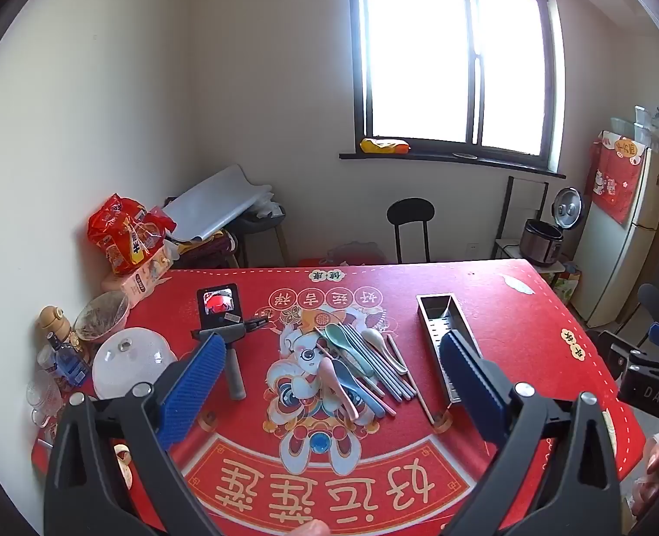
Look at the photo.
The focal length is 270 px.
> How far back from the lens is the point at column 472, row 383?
86 millimetres
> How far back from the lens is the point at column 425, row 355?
518 millimetres
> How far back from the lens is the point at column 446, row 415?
397 millimetres
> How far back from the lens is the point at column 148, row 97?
756 millimetres
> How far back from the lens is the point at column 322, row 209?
1460 millimetres
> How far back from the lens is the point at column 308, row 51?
1006 millimetres
